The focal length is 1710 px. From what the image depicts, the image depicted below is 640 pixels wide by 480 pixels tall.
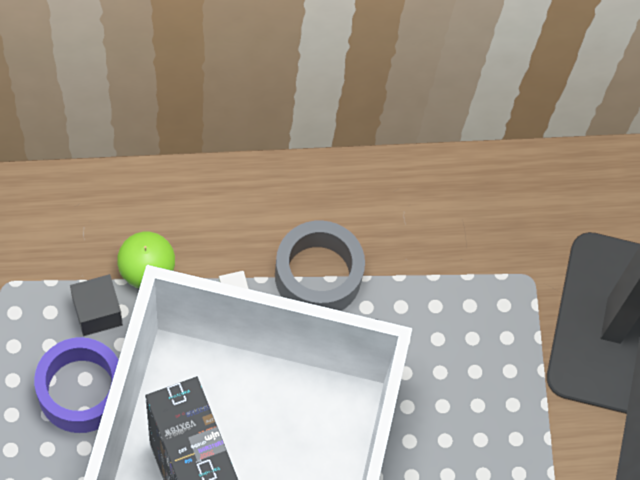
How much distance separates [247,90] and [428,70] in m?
0.25

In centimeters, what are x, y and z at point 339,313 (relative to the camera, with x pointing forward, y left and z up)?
(187.6, -2.1, -8.1)

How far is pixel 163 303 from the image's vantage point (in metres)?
1.95

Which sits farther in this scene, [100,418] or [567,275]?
[567,275]

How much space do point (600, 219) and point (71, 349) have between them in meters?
0.67

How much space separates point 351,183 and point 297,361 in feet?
0.81

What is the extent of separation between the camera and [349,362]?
1.98 metres

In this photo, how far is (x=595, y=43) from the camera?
2.29m

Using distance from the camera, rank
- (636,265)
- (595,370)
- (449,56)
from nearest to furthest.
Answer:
(636,265)
(595,370)
(449,56)

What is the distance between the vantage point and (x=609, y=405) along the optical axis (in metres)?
2.03

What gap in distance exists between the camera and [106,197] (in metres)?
2.10

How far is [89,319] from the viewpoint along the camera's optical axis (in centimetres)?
198.2

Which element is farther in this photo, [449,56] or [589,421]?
[449,56]

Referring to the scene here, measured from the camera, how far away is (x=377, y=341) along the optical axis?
1.90 meters

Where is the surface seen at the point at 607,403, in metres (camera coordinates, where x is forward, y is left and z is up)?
(2.027, -0.341, -0.194)

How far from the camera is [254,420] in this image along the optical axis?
199.5 cm

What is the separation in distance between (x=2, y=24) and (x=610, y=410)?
88.0cm
